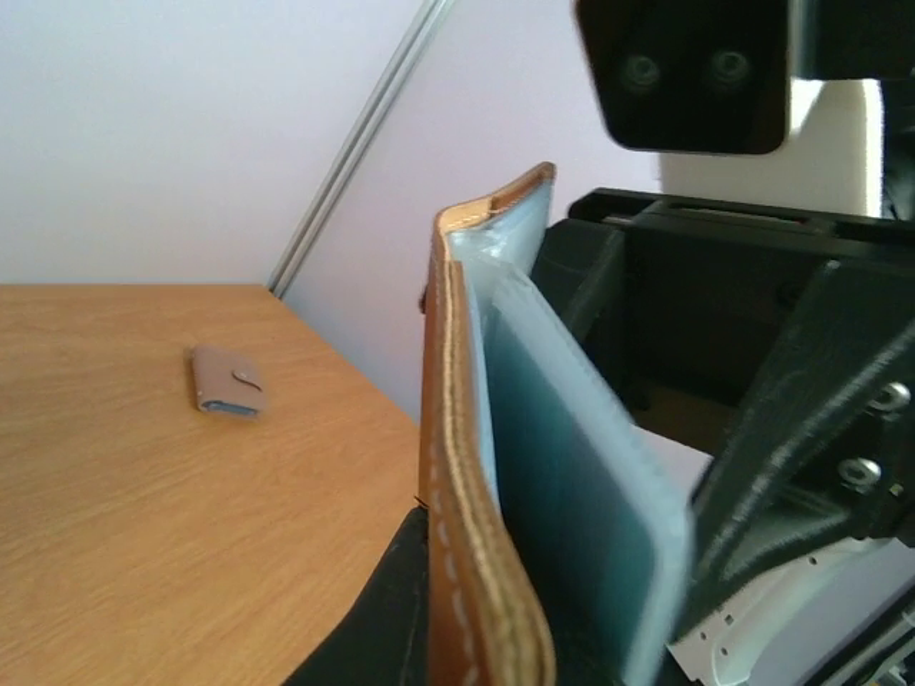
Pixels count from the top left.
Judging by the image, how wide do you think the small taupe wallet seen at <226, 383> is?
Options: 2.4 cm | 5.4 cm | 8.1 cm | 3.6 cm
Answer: 8.1 cm
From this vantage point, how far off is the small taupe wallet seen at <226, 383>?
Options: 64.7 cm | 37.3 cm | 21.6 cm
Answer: 64.7 cm
